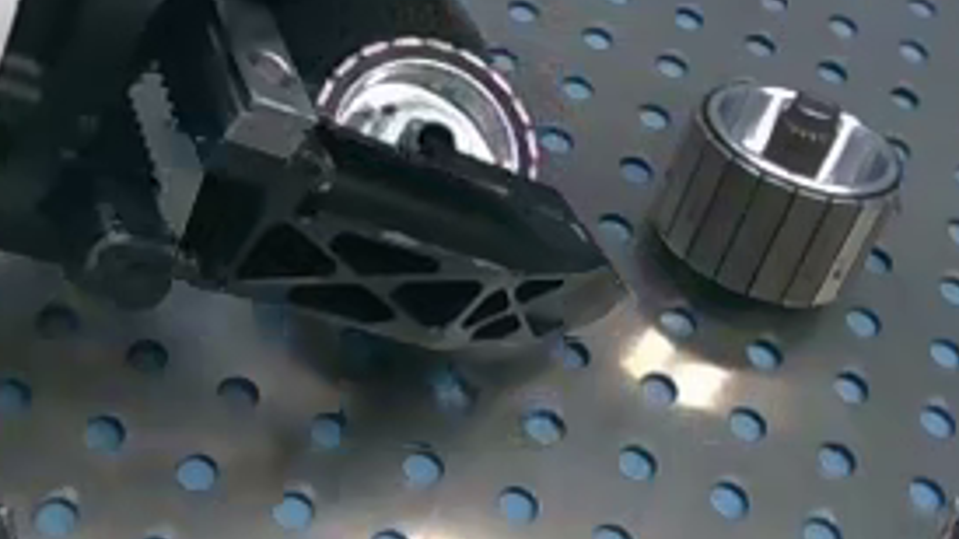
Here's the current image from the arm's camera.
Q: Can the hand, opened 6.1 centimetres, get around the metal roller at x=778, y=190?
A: yes
